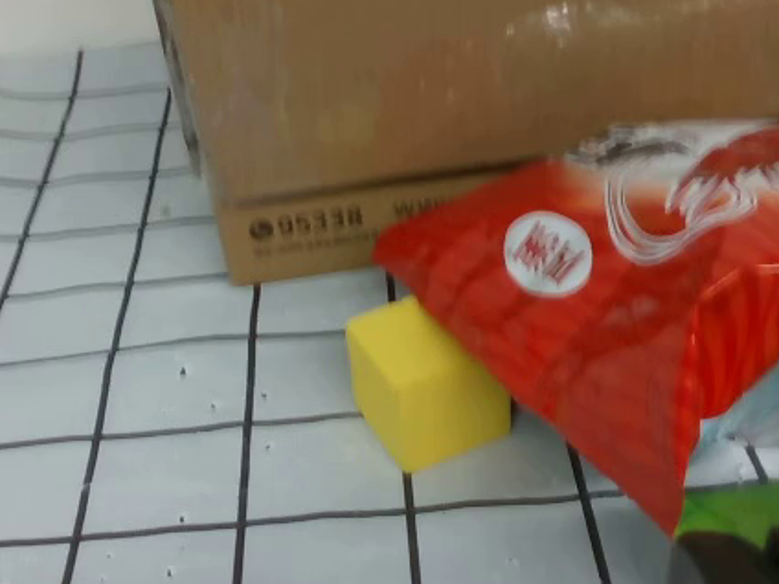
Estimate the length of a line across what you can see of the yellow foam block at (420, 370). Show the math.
Real size ≈ 5.0 cm
Edges: (391, 301), (456, 455)
Size in the image = √((456 − 391)² + (455 − 301)²) = 167 px
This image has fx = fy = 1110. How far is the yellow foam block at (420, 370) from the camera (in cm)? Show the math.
Depth = focal length × real size ÷ size in the image = 1110 × 5.0 ÷ 167 = 33.2 cm
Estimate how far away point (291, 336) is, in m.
0.393
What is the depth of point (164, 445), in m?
0.358
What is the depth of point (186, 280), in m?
0.430
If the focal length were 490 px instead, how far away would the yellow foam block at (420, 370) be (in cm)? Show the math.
Depth = focal length × real size ÷ size in the image = 490 × 5.0 ÷ 167 = 14.7 cm
